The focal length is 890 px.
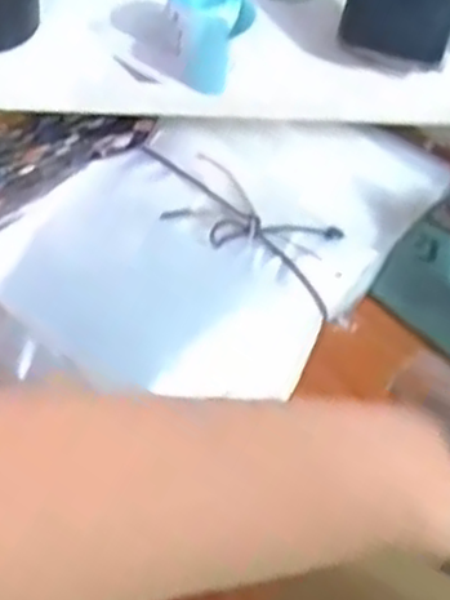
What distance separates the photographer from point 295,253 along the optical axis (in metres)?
0.64

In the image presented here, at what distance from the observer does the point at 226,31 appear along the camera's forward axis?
619mm

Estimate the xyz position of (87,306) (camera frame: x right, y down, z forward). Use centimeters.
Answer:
(-9.5, 0.5, 61.9)

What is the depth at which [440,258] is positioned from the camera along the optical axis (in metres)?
0.65

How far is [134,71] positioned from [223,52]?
2.73 inches

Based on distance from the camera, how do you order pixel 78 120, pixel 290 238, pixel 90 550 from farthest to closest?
pixel 78 120 → pixel 290 238 → pixel 90 550

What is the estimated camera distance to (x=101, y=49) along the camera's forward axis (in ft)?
2.16

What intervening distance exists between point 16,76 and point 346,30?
25.2 cm

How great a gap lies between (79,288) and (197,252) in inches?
3.43

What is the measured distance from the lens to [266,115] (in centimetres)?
63.6

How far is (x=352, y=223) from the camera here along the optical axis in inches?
26.03

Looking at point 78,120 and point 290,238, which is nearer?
point 290,238

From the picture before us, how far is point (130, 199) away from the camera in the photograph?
0.64 m

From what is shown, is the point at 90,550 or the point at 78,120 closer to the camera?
the point at 90,550

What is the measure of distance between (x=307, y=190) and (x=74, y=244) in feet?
0.59

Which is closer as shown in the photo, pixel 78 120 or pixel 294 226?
pixel 294 226

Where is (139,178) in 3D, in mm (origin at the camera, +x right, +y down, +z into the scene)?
(-63, -89, 658)

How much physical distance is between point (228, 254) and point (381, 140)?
0.16m

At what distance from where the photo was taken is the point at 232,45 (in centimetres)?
61.5

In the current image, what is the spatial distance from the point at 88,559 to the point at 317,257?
0.40 metres

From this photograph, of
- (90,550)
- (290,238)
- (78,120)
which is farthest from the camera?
(78,120)

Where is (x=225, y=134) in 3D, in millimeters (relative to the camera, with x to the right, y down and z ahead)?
(1, -127, 687)

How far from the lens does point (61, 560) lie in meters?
0.28
